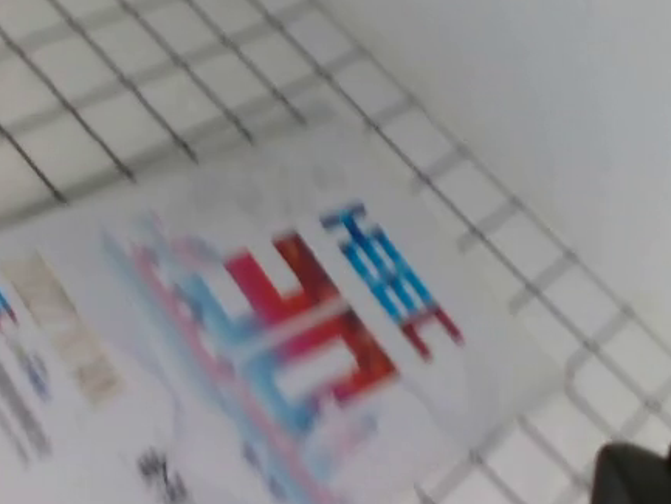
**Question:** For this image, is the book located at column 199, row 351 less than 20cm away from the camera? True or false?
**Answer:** false

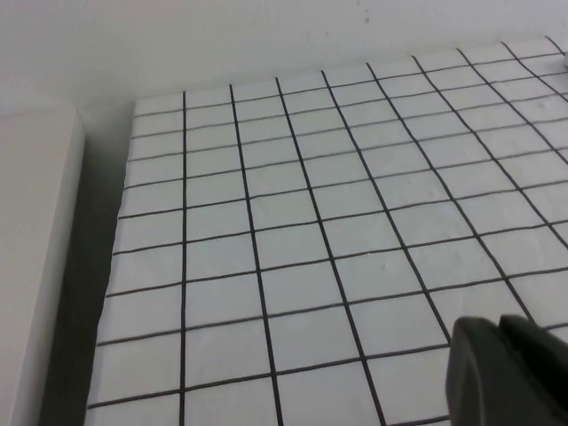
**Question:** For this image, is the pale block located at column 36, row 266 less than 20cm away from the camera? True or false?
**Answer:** false

